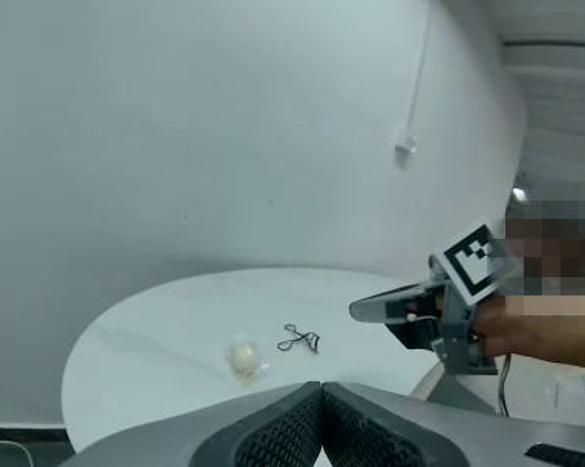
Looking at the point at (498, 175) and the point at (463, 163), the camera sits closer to the point at (463, 163).
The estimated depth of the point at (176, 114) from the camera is 22 in.
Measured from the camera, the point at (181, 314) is 17 in away.
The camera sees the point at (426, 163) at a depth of 40 in.
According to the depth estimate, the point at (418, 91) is 35 in from the camera.
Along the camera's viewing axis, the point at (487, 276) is 7 in out.
